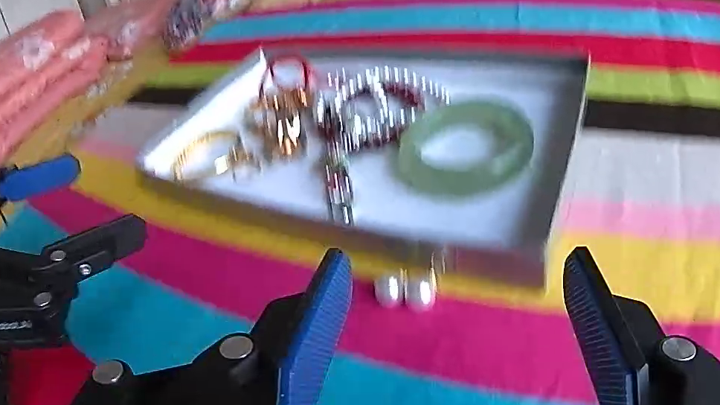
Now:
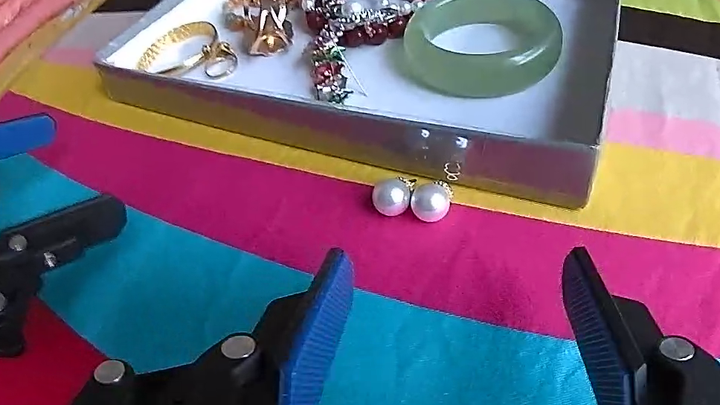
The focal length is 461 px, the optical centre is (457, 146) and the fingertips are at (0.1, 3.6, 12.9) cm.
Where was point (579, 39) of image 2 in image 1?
[552, 135]
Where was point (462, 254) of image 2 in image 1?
[445, 335]
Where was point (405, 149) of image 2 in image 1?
[400, 250]
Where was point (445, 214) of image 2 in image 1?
[431, 305]
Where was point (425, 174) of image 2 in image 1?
[416, 269]
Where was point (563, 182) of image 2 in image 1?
[528, 275]
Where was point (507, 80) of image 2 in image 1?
[486, 184]
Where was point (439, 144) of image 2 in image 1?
[427, 247]
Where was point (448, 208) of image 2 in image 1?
[434, 299]
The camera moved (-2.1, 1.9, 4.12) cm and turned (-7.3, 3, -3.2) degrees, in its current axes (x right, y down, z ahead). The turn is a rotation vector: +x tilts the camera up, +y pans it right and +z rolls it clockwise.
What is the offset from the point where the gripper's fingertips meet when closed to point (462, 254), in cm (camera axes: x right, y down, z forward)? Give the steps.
Same point in image 1: (445, 335)
Lens distortion: small
Corrected for the turn = (445, 335) rotated by (7.3, -3, 3.2) degrees = (413, 268)
Shift in x = 413 - 462 = -49 px
Pixels from centre = 413 - 457 = -44 px
Depth = (focal length * move right - pixels from centre * move ahead) / shift = (461 * (-2.1) - (-44) * 4.12) / (-49) = (-968.1 - (-181.28)) / (-49) = -786.82 / (-49) = 16.1 cm
Right of the camera = (x - centre x) * depth / focal length = (462 - 457) * 16.1 / 461 = 0.2 cm
Down from the camera = (y - centre y) * depth / focal length = (254 - 146) * 16.1 / 461 = 3.8 cm
Offset = (right, down, depth) - fingertips = (0.2, 3.8, 16.1) - (0.1, 3.6, 12.9) = (0.1, 0.2, 3.2) cm
Would closing now pinch that exact spot? no
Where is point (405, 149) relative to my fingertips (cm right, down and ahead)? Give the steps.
Same point in image 1: (400, 250)
Lens distortion: too large to triangulate
Depth by eye: about 16.9 cm
Right of the camera = (x - centre x) * depth / focal length = (405 - 457) * 16.9 / 461 = -1.9 cm
Down from the camera = (y - centre y) * depth / focal length = (149 - 146) * 16.9 / 461 = 0.1 cm
Offset = (right, down, depth) - fingertips = (-1.9, 0.1, 16.9) - (0.1, 3.6, 12.9) = (-2.0, -3.5, 4.0) cm
Would closing now pinch that exact spot? no
